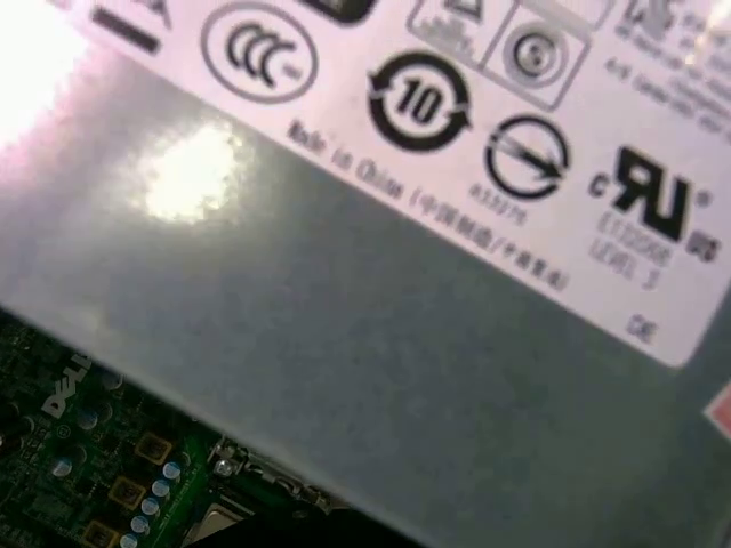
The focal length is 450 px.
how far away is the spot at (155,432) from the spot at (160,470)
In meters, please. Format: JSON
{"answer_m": 0.014}
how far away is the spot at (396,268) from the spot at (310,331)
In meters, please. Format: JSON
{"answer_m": 0.007}
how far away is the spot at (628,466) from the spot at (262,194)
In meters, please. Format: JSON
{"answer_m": 0.032}
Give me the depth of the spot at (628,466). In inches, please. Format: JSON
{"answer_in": 1.2}
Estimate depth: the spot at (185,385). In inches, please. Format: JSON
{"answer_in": 1.2}
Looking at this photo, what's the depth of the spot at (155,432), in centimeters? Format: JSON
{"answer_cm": 16.5}
